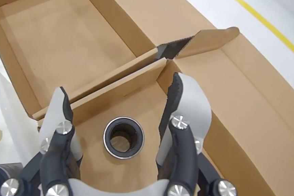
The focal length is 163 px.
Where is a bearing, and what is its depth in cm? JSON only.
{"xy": [123, 128], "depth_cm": 22.9}
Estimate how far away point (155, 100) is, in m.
0.30
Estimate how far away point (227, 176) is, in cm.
24.8
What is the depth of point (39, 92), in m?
0.29
